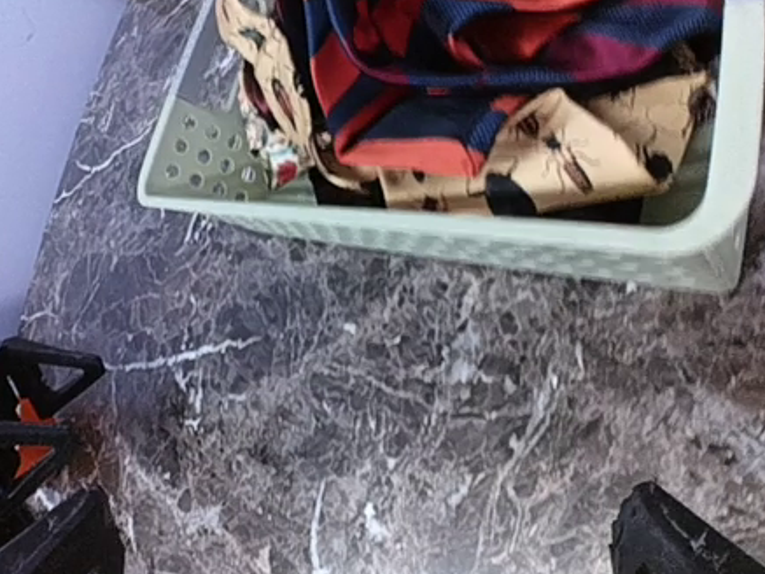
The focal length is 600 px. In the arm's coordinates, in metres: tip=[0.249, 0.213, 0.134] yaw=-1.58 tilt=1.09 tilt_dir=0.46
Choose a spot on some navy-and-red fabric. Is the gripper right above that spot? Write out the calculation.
Navy-and-red fabric: pixel (422, 63)
Where the gripper would land: (609, 499)
Gap right in the picture: about -0.021 m
Gap up in the picture: about 0.150 m
Picture right, in the arm's axes = (cos(yaw), sin(yaw)) = (cos(-1.58), sin(-1.58)) = (-0.009, -1.000)
Picture up, in the arm's axes = (-sin(yaw), cos(yaw)) = (1.000, -0.009)
Move = gap right * picture right + gap up * picture up = -0.021 * (-0.009, -1.000) + 0.150 * (1.000, -0.009) = (0.150, 0.020) m
Goal = tip + move = (0.249, 0.213) + (0.150, 0.020) = (0.399, 0.233) m
Length of the move = sqrt(0.150^2 + 0.020^2) = 0.151 m
Lined up (within 0.02 m)? 0.151 >= 0.02, so no
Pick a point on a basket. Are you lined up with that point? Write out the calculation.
Basket: pixel (200, 170)
Where the gripper would land: (609, 499)
Gap right in the picture: about -0.186 m
Gap up in the picture: about 0.178 m
Picture right, in the arm's axes = (cos(yaw), sin(yaw)) = (cos(-1.58), sin(-1.58)) = (-0.009, -1.000)
Picture up, in the arm's axes = (-sin(yaw), cos(yaw)) = (1.000, -0.009)
Move = gap right * picture right + gap up * picture up = -0.186 * (-0.009, -1.000) + 0.178 * (1.000, -0.009) = (0.180, 0.184) m
Goal = tip + move = (0.249, 0.213) + (0.180, 0.184) = (0.429, 0.397) m
Length of the move = sqrt(0.180^2 + 0.184^2) = 0.257 m
Lined up (within 0.02 m)? 0.257 >= 0.02, so no
